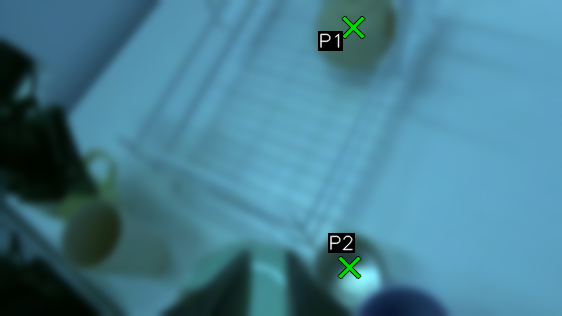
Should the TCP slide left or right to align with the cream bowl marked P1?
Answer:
Right.
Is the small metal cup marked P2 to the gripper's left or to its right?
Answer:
Right.
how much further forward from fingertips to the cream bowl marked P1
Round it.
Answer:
40 centimetres.
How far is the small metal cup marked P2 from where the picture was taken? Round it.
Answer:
46 centimetres.
